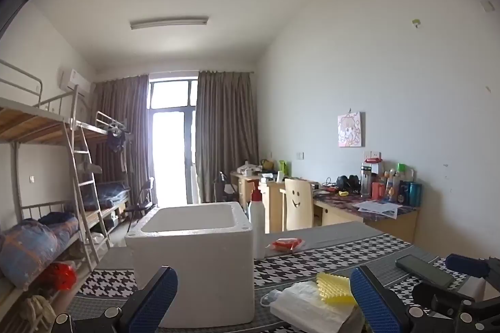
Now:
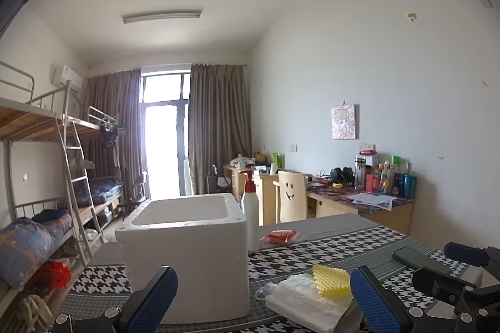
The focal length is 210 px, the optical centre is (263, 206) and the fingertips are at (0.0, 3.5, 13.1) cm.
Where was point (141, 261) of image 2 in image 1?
[150, 266]
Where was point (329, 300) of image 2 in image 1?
[331, 307]
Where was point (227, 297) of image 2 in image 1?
[232, 302]
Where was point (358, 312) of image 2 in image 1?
[359, 319]
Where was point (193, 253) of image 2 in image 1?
[200, 260]
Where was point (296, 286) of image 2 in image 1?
[300, 293]
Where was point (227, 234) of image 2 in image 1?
[234, 243]
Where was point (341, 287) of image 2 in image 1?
[343, 295]
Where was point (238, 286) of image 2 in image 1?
[243, 292]
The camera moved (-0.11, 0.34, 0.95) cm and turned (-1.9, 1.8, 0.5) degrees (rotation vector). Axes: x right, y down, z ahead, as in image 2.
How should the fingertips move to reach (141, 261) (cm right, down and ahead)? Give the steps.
Same point in image 1: (150, 266)
Lens distortion: too large to triangulate
Depth ≈ 22.2 cm
Right of the camera ≈ -15.1 cm
Down from the camera ≈ 6.9 cm
Offset = (right, down, depth) - fingertips = (-15.1, 6.9, 22.2) - (0.0, 3.5, 13.1) = (-15.1, 3.4, 9.1) cm
Would closing now pinch that exact spot? no
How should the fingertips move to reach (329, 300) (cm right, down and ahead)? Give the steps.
Same point in image 1: (331, 307)
Lens distortion: too large to triangulate
Depth ≈ 24.8 cm
Right of the camera ≈ 8.7 cm
Down from the camera ≈ 12.4 cm
Offset = (right, down, depth) - fingertips = (8.7, 12.4, 24.8) - (0.0, 3.5, 13.1) = (8.7, 8.9, 11.7) cm
Would closing now pinch that exact spot? no
